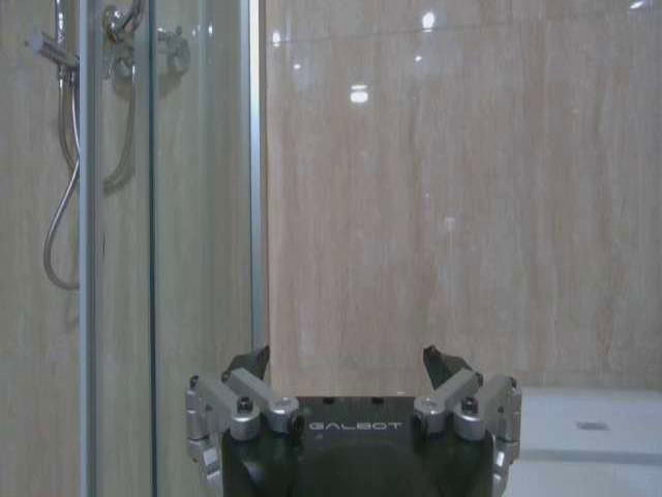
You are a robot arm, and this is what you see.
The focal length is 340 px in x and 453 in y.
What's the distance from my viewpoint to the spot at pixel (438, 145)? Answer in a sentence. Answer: I'd estimate 69 centimeters.
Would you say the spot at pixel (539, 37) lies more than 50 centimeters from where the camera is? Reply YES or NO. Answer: YES.
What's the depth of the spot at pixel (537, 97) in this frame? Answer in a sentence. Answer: The depth is 67 centimeters.
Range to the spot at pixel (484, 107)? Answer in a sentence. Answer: Its depth is about 68 centimeters.
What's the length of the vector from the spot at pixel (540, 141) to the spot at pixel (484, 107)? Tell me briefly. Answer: 12 centimeters
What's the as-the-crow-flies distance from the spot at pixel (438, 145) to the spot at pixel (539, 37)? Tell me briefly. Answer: Approximately 26 centimeters.
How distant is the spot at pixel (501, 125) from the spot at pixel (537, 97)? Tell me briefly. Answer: About 8 centimeters, straight-line.
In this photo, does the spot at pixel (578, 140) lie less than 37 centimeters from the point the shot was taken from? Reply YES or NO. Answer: NO.
